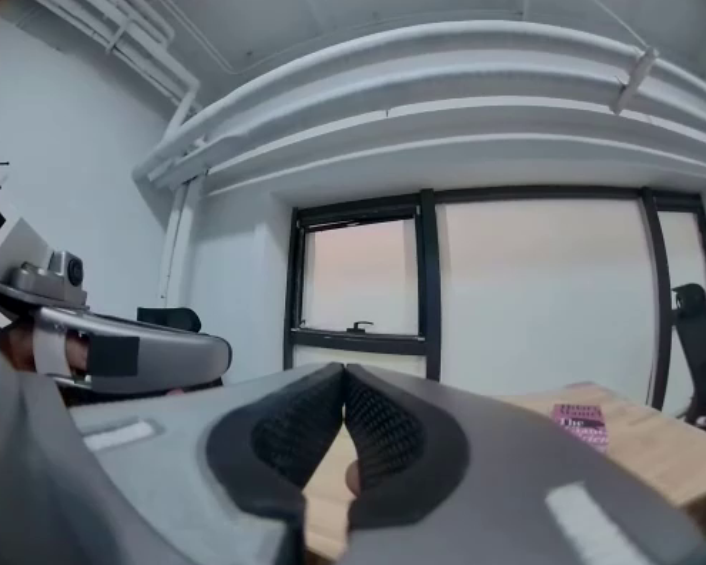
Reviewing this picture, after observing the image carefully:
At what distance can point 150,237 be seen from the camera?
130.9 centimetres

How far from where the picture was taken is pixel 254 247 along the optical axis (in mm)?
1253

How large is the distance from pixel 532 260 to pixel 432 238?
2.029ft

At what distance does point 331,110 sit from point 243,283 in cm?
109.6

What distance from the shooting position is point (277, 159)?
122.1 centimetres

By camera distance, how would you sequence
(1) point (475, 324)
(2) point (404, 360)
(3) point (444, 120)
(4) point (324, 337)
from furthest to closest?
(4) point (324, 337), (2) point (404, 360), (1) point (475, 324), (3) point (444, 120)

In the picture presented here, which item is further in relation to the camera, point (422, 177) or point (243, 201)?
point (243, 201)

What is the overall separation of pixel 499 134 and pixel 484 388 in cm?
138.7

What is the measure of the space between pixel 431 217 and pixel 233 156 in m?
1.256

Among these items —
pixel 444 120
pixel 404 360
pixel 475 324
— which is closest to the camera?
pixel 444 120

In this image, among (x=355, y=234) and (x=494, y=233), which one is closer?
(x=494, y=233)

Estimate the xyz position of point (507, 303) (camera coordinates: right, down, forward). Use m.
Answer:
(0.865, 0.133, 1.078)

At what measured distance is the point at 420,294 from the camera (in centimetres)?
122.9

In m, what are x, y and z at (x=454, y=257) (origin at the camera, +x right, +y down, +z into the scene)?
(0.594, -0.138, 1.194)

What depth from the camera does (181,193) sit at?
1.269m

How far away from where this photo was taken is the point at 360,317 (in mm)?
1369

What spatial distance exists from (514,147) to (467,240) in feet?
1.887

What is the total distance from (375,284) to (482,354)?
0.748m

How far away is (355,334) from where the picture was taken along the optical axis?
1326 millimetres

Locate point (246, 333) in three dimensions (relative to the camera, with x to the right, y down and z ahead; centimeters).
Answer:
(-64.0, 31.6, 121.4)

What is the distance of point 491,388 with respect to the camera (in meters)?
1.058

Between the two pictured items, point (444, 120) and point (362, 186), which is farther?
point (362, 186)

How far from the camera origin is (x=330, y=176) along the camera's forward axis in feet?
3.744
